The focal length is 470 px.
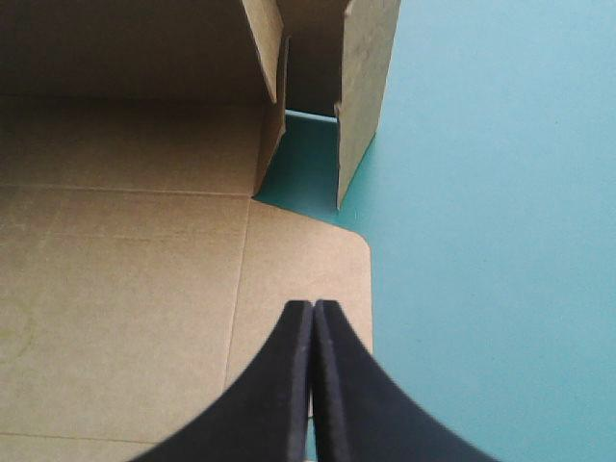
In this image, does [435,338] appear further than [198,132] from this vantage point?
No

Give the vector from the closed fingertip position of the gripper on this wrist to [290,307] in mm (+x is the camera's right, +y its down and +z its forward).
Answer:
(-5, -9, -9)

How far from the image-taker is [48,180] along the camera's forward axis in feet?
1.296

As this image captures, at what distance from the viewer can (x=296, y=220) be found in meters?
0.376

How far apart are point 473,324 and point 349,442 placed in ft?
0.966

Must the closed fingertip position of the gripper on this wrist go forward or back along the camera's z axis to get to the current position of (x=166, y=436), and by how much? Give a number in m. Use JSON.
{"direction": "forward", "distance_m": 0.174}

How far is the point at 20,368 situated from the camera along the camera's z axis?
0.319 metres

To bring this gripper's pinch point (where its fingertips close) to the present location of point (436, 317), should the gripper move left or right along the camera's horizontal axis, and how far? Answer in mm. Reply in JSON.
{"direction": "right", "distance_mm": 89}

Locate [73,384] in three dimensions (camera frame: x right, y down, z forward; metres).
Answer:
(-0.152, 0.115, 0.313)

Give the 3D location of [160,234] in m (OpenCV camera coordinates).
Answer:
(-0.114, 0.020, 0.369)

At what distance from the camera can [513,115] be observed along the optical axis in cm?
43.2

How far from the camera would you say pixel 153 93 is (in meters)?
0.418

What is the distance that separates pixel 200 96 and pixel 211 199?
9.8 centimetres

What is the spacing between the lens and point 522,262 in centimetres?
35.6

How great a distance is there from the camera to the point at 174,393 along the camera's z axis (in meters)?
0.309

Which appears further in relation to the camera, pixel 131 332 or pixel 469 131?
pixel 469 131

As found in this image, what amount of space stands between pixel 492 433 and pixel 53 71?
1.364 ft

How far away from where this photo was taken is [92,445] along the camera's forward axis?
29.4cm

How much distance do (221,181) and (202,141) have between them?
4.6 cm

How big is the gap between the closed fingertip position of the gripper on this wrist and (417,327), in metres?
0.228

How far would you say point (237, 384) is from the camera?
8.1cm

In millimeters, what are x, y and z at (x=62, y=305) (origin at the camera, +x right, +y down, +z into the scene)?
(-174, 69, 340)

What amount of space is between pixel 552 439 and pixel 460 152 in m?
0.224

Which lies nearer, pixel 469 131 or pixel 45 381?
pixel 45 381

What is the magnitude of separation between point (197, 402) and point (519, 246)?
25.6 cm
